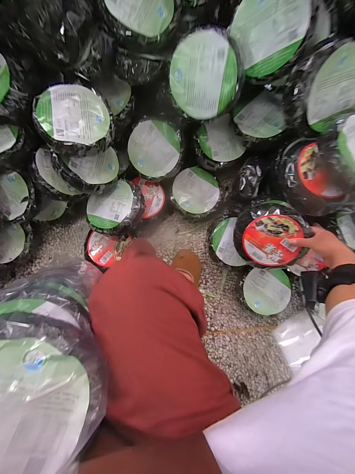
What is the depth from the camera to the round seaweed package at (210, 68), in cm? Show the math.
Edges: (206, 27), (206, 120)
Physical span parallel to the image plane ≈ 20.9 cm
Apparent span = 120 - 27 = 93 px
Focal length ≈ 210 px
Depth = focal length × physical span / apparent span = 210 × 20.9 / 93 = 47.2 cm
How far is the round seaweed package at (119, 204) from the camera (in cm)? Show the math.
Edges: (86, 207), (145, 207)
Physical span parallel to the image plane ≈ 16.9 cm
Apparent span = 145 - 86 = 59 px
Depth = focal length × physical span / apparent span = 210 × 16.9 / 59 = 60.2 cm
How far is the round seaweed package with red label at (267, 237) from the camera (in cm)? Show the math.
Edges: (233, 233), (312, 233)
Physical span parallel to the image plane ≈ 20.7 cm
Apparent span = 312 - 233 = 79 px
Depth = focal length × physical span / apparent span = 210 × 20.7 / 79 = 55.0 cm
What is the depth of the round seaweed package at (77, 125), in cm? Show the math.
Edges: (32, 120), (112, 120)
Physical span parallel to the image plane ≈ 19.4 cm
Apparent span = 112 - 32 = 80 px
Depth = focal length × physical span / apparent span = 210 × 19.4 / 80 = 50.9 cm
